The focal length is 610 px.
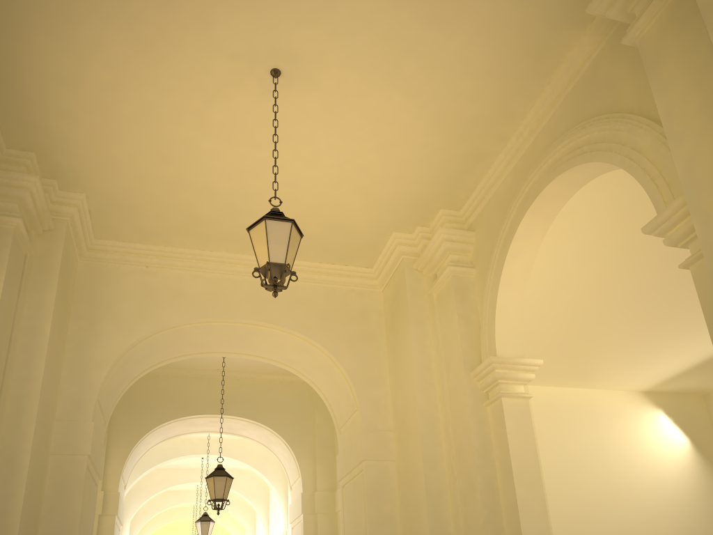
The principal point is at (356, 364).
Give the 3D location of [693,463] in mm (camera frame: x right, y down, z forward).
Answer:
(8710, 2549, 15744)

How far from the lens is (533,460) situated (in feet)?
22.4

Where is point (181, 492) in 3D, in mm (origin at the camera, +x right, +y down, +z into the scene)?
(-7014, 5125, 24423)

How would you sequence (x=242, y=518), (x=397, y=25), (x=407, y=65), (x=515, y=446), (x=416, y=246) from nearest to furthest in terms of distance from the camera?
1. (x=397, y=25)
2. (x=407, y=65)
3. (x=515, y=446)
4. (x=416, y=246)
5. (x=242, y=518)

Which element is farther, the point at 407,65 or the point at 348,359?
the point at 348,359

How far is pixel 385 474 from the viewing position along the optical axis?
8550 mm

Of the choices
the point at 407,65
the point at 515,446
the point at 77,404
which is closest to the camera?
the point at 407,65

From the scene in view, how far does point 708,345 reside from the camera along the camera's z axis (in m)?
13.5

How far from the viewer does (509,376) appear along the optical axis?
709 cm

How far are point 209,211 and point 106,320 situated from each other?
205 cm

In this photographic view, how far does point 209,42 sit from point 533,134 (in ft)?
11.6

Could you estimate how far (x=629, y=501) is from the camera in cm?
1477

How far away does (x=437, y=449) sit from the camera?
7.80 metres

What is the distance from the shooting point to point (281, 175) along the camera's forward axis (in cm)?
748

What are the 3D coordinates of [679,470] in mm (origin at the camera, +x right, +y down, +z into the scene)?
(8222, 2692, 15534)

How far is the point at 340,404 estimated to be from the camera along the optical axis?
31.6 ft

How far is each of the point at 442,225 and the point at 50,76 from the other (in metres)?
4.92

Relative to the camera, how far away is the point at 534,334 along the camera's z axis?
12.4 meters

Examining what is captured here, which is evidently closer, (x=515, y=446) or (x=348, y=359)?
(x=515, y=446)

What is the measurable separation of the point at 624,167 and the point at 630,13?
1196 mm

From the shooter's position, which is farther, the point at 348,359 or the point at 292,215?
the point at 348,359

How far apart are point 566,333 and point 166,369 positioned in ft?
27.4

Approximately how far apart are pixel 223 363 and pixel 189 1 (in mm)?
8199
